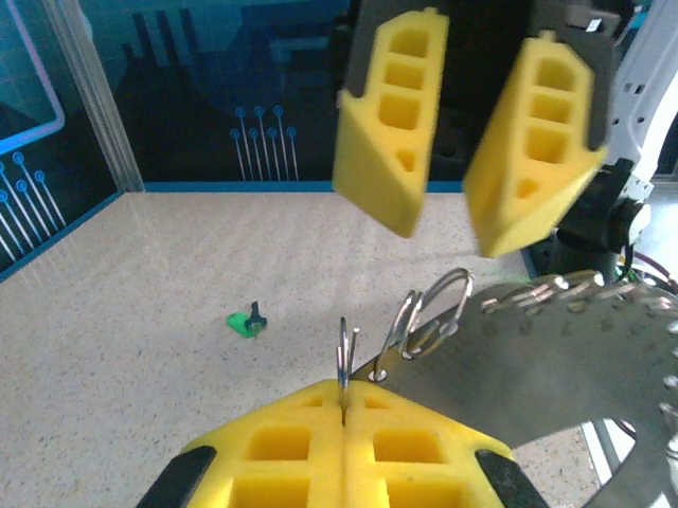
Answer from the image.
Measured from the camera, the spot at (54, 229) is 70.4 cm away.
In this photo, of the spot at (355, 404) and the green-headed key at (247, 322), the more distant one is the green-headed key at (247, 322).
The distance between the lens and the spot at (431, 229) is 59.6 cm.
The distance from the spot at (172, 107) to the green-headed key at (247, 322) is 51.1 cm.
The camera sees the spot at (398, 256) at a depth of 54.6 cm.
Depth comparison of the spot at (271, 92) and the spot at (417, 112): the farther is the spot at (271, 92).
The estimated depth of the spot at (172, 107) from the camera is 76.6 cm.
